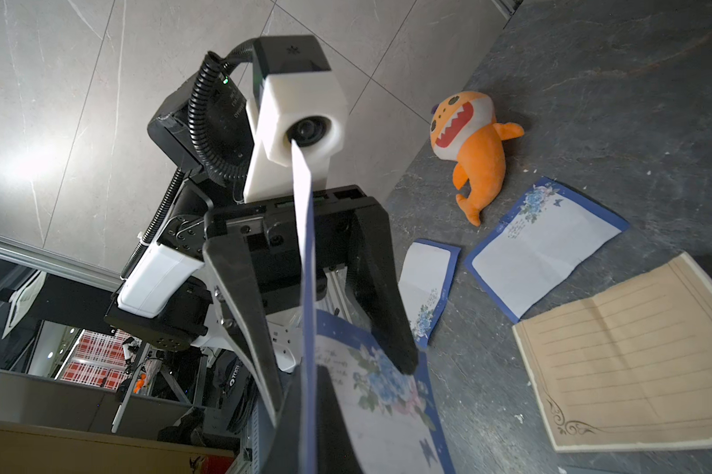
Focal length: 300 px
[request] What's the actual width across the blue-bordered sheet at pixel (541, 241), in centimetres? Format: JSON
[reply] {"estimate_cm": 11.6}
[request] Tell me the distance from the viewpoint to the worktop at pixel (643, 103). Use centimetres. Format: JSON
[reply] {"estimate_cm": 37.0}
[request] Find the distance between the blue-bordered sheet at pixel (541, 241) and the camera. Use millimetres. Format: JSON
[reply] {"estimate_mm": 409}
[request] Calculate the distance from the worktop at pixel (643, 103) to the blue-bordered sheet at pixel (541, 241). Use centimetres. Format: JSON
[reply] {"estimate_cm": 19.4}
